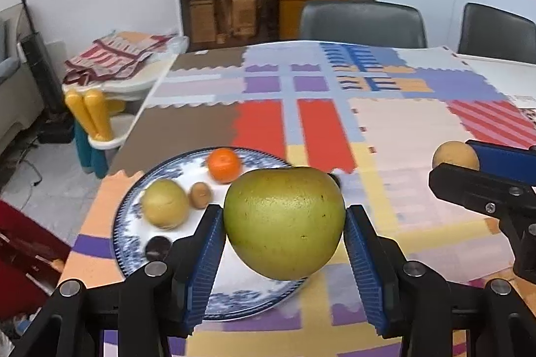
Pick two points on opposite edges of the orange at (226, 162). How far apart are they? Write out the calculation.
Physical size ≈ 3.7 cm
Opposite edges: (210, 176), (236, 154)
Apparent size = sqrt((236 - 210)^2 + (176 - 154)^2) = 34 px
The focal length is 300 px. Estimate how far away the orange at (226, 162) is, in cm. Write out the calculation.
Distance from the camera = focal length * physical size / apparent size = 300 * 3.7 / 34 = 32.6 cm
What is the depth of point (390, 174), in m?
0.36
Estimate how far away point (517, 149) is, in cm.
12.9
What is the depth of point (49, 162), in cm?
139.6
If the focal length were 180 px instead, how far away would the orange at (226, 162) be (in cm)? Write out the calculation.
Distance from the camera = focal length * physical size / apparent size = 180 * 3.7 / 34 = 19.6 cm
